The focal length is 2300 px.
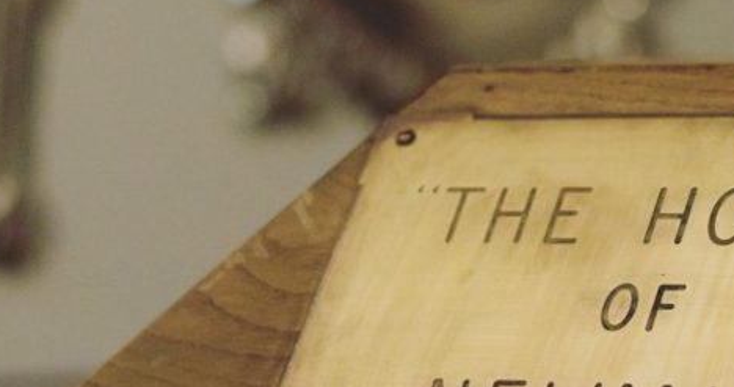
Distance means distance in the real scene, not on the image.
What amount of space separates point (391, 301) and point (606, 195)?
15cm

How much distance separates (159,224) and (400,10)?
0.51 meters

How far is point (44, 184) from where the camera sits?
3632 millimetres

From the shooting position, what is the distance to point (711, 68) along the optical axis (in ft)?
4.66

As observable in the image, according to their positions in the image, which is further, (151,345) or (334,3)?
(334,3)

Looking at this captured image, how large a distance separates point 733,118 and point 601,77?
0.35 feet

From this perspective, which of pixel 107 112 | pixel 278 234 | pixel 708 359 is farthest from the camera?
pixel 107 112

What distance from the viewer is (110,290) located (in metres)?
3.65

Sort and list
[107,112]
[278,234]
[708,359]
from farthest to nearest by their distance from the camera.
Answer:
[107,112] > [278,234] > [708,359]

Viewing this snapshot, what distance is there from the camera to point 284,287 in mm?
1465

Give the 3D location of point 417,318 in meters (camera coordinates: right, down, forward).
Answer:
(0.03, 0.08, 1.39)

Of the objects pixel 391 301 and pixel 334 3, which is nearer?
pixel 391 301

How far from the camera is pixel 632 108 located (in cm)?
143

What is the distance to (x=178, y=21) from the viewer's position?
11.9 ft

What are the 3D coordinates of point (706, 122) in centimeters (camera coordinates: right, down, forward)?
(21, -4, 139)

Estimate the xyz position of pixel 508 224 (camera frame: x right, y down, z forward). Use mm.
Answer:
(87, 19, 1411)

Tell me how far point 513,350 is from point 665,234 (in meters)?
0.11

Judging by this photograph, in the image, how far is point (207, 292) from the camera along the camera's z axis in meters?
1.49

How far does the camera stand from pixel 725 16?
3648 mm

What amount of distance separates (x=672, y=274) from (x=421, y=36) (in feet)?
7.66

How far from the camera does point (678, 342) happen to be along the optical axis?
4.26 ft

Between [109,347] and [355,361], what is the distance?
2312 mm

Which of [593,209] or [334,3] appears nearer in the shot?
[593,209]
